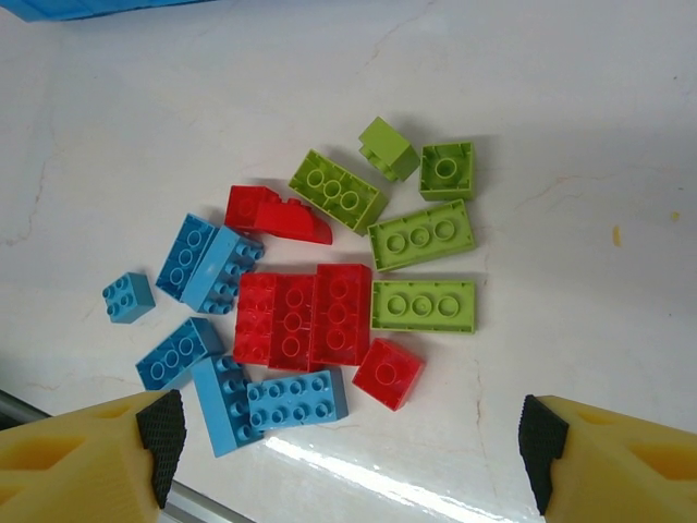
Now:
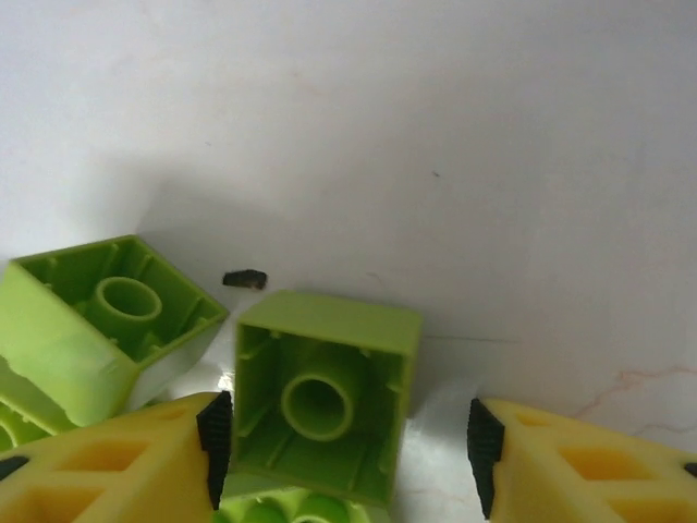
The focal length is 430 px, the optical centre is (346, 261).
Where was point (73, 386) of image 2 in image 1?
[386, 150]
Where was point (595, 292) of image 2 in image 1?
[547, 151]
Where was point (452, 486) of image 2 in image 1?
[495, 222]
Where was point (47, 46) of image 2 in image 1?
[378, 80]
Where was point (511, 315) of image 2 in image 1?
[520, 159]
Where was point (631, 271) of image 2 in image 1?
[558, 145]
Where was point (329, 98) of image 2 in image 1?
[470, 97]
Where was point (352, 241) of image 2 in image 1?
[470, 137]
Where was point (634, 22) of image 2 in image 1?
[558, 80]
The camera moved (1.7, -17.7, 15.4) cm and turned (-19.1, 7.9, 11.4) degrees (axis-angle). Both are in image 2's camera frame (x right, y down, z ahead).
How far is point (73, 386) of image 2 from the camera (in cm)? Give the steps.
Same point in image 1: (386, 150)
Lens distortion: small
Corrected for the turn = (386, 150) rotated by (19.1, -7.9, -11.4) degrees = (286, -24)
Disparity in y = -24 - 386 = -410 px
Pixels from centre = -24 - 261 = -285 px
Depth = (focal length * move down - pixels from centre * move ahead) / disparity = (430 * (-17.7) - (-285) * 15.4) / (-410) = (-7611 - (-4389)) / (-410) = -3222 / (-410) = 7.9 cm
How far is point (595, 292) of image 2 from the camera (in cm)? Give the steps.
Same point in image 1: (547, 151)
Lens distortion: small
Corrected for the turn = (547, 151) rotated by (19.1, -7.9, -11.4) degrees = (463, -50)
Disparity in y = -50 - 292 = -342 px
Pixels from centre = -50 - 261 = -311 px
Depth = (focal length * move down - pixels from centre * move ahead) / disparity = (430 * (-17.7) - (-311) * 15.4) / (-342) = (-7611 - (-4789.4)) / (-342) = -2821.6 / (-342) = 8.3 cm
